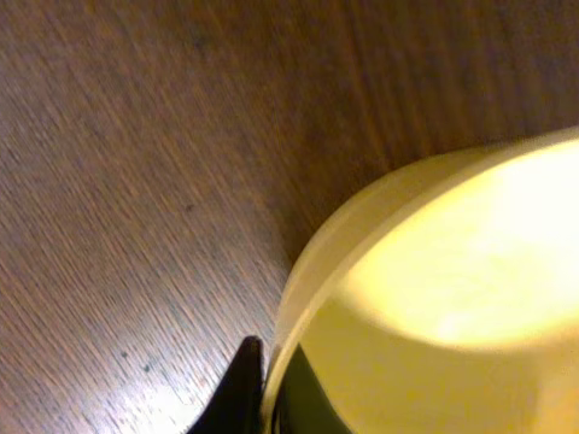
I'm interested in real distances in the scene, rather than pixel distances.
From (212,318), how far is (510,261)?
0.278ft

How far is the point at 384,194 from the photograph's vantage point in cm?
9.7

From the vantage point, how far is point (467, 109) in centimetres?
9.7

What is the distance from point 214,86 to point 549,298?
110 mm

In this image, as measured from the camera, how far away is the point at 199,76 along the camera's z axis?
0.091m

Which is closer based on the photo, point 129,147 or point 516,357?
point 129,147

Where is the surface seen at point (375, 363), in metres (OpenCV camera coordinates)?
(0.026, 0.044, 0.119)

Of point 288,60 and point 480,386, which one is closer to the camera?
point 288,60

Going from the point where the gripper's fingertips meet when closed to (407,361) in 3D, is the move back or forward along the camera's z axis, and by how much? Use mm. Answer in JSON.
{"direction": "forward", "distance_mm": 26}

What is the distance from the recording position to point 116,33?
0.087m

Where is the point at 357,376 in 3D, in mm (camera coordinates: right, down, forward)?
(20, 48, 118)

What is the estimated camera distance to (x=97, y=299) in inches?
4.35

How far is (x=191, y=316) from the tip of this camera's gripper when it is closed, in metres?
0.031

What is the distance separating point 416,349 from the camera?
120 millimetres

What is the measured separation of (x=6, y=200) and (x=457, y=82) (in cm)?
11.8

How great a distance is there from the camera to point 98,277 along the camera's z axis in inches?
4.25

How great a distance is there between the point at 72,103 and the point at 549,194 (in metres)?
0.119

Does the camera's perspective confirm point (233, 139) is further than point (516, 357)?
No

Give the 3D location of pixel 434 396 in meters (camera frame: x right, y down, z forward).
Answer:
(0.045, 0.056, 0.124)

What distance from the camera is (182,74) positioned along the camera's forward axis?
0.091 meters

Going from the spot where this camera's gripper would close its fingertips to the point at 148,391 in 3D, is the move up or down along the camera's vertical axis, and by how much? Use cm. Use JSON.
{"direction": "down", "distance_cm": 2.2}

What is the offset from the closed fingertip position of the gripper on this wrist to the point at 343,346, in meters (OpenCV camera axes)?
(0.020, 0.004, 0.019)

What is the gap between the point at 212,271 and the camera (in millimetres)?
109

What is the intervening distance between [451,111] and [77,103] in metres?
0.091
